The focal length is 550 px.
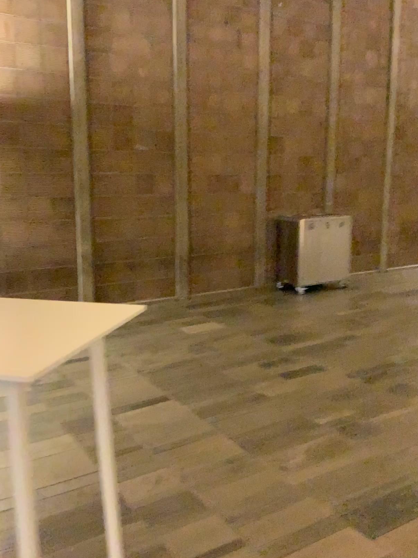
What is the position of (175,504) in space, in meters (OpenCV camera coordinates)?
(-0.16, 1.07, 2.66)

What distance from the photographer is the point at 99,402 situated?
5.27 feet

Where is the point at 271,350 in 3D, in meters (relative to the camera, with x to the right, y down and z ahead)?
(0.56, 0.64, 4.95)

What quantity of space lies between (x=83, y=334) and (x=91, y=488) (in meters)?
1.75

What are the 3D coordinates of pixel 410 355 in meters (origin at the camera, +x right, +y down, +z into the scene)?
(1.73, 0.66, 4.74)

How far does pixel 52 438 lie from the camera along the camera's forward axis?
10.8ft

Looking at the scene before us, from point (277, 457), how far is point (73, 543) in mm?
1201

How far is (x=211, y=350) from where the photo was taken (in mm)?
4972

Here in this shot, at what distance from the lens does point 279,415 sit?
366cm

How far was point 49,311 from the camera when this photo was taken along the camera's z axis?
5.13 feet

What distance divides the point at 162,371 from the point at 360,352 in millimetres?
1742

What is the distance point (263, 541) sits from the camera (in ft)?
7.88

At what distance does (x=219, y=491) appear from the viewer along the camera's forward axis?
278 centimetres

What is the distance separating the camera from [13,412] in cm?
119

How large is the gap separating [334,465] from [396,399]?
110cm

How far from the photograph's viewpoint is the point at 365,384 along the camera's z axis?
13.7ft
